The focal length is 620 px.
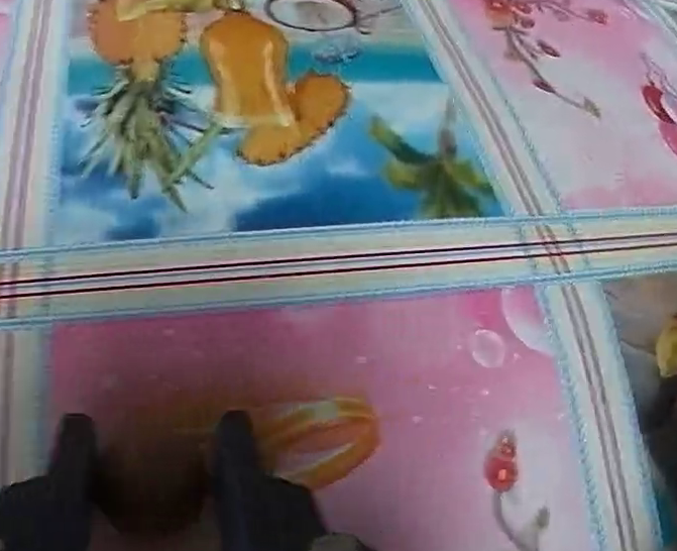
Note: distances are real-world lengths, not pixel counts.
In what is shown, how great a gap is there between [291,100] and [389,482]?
112mm

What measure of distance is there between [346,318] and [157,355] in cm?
4.5

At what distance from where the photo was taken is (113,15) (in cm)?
19.2

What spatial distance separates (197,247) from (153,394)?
0.128 ft

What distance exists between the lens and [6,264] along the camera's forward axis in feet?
0.447

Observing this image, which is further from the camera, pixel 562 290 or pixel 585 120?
pixel 585 120

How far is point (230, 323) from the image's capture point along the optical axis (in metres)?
0.140

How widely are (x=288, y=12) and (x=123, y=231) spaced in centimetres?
10.8

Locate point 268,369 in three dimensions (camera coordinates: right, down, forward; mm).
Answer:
(-15, 21, 136)

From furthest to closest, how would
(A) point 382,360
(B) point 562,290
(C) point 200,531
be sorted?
(B) point 562,290
(A) point 382,360
(C) point 200,531

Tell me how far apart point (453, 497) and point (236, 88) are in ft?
0.422

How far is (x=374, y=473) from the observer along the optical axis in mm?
129

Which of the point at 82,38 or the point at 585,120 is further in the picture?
the point at 585,120

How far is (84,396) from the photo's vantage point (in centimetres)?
12.4

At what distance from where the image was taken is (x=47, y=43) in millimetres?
180

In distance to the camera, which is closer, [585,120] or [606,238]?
[606,238]

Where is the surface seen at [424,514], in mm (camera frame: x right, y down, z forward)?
(21, 50, 127)

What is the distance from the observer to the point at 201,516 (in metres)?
0.117

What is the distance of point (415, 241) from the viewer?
162 millimetres

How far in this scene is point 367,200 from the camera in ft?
0.546

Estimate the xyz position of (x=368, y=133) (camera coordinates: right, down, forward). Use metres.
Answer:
(0.010, -0.041, 0.180)

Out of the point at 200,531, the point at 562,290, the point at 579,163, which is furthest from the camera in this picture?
the point at 579,163

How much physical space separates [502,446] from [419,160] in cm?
8.3
